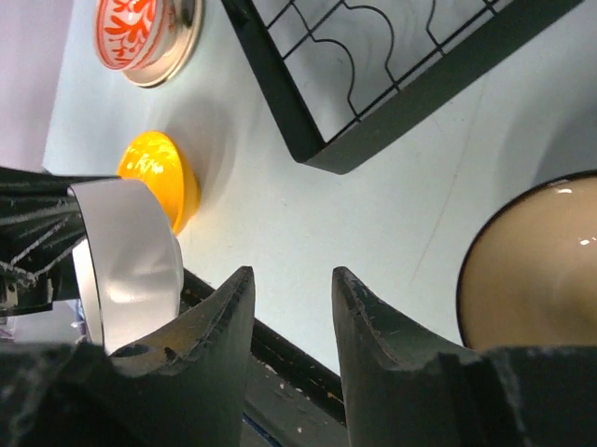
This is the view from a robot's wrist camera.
How much distance separates the camera from pixel (167, 362)? (Unit: cm) Tell me briefly.
=> Its depth is about 6.1 centimeters.
How much distance separates the camera from the tan bowl located at (584, 270)? (Unit: cm) Tell me briefly.
=> Its depth is about 22.1 centimeters.
How much distance separates the camera from pixel (89, 379)? (Unit: cm) Tell me briefly.
=> Its depth is about 4.0 centimeters.
